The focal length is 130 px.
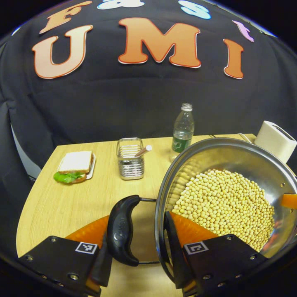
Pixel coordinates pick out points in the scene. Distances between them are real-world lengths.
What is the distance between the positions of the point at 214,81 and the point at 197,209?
585 mm

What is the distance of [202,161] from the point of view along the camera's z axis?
19.2 centimetres

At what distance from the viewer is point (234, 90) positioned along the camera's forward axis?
0.488m

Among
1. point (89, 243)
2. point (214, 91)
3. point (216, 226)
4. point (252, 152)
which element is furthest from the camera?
point (214, 91)

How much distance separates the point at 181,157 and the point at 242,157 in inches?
5.46

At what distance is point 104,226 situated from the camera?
9.1cm

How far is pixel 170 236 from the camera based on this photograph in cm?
7.8

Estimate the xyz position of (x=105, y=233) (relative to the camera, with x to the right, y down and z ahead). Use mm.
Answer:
(-32, 77, 80)

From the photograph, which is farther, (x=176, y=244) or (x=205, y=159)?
(x=205, y=159)

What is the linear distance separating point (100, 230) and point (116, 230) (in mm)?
15

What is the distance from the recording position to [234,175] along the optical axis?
7.99 inches

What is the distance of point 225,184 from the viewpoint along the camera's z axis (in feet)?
0.621

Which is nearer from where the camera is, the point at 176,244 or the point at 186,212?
the point at 176,244

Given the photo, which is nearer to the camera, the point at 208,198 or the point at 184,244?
the point at 184,244

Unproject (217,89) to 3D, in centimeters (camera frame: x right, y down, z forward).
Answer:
(32.4, -30.7, 49.3)

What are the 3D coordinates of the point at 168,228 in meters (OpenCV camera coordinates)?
(0.018, 0.076, 0.092)

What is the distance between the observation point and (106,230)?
8.2cm

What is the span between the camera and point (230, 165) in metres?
0.209

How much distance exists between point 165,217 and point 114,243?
5.8cm

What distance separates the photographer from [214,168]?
0.685 feet

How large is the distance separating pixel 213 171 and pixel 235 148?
0.061 m

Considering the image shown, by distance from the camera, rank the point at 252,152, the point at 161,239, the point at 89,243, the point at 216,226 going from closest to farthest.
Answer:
1. the point at 89,243
2. the point at 161,239
3. the point at 216,226
4. the point at 252,152
